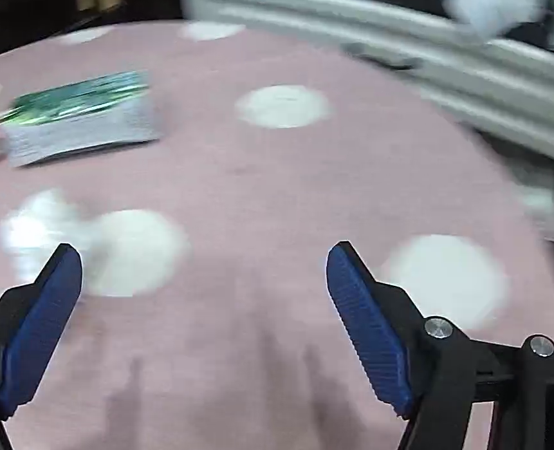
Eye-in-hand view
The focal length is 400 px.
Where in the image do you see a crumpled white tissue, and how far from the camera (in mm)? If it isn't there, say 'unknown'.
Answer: (41, 231), 182 mm
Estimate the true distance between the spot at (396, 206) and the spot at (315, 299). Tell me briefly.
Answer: Estimated: 86 mm.
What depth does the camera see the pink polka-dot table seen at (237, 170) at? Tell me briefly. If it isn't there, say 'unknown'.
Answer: It's 270 mm away.
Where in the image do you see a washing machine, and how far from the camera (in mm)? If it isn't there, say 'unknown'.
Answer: unknown
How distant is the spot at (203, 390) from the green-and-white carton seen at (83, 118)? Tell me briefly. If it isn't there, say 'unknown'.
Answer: That's roughly 205 mm.
